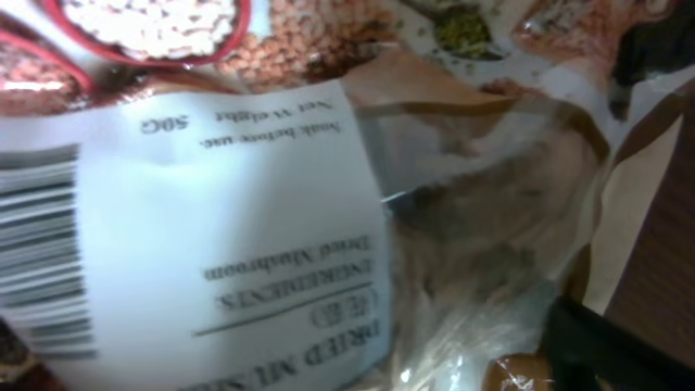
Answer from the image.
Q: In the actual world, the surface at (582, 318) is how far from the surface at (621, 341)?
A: 1.0cm.
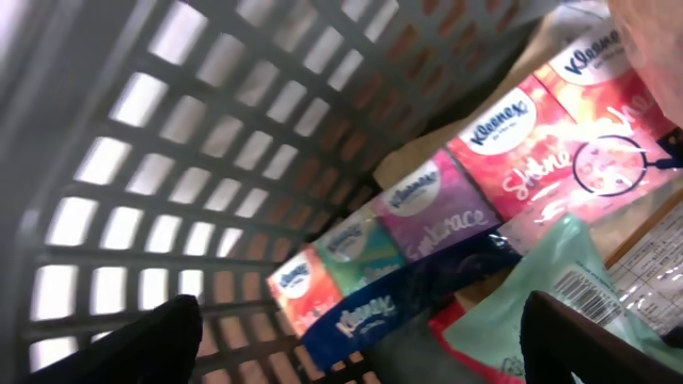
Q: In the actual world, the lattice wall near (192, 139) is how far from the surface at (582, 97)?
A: 19.0cm.
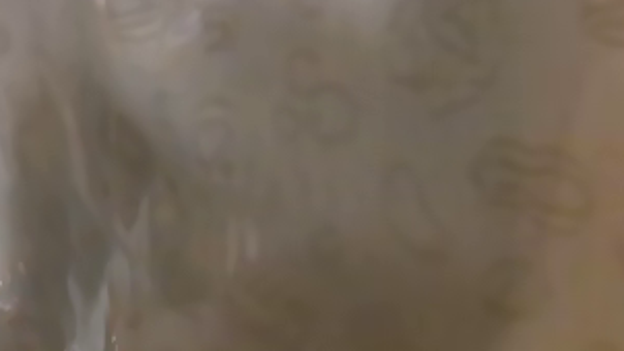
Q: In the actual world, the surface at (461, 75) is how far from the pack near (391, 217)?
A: 2.0cm.
